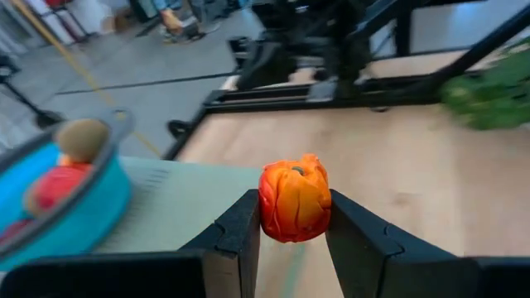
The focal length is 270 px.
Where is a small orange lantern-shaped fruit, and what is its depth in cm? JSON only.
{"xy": [295, 195], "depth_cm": 9.1}
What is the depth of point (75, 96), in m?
4.208
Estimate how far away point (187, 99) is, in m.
2.900
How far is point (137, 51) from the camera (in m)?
4.978
